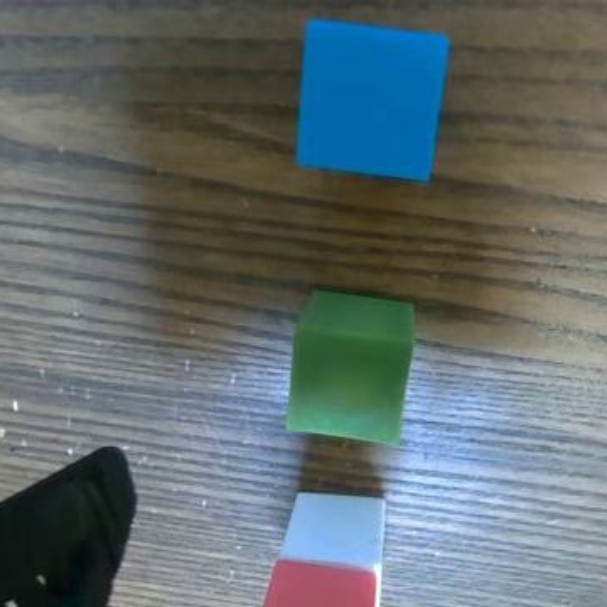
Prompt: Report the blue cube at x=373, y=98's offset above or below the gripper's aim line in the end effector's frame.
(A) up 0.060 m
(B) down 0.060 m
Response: (A) up 0.060 m

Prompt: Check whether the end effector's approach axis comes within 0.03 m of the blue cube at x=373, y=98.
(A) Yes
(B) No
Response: (B) No

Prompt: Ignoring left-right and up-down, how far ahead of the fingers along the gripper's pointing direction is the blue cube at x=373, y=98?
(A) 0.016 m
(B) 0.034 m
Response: (B) 0.034 m

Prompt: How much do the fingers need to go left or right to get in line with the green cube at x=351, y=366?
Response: Left 0.005 m.

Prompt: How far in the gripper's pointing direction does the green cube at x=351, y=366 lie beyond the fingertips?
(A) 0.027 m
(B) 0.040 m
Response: (A) 0.027 m

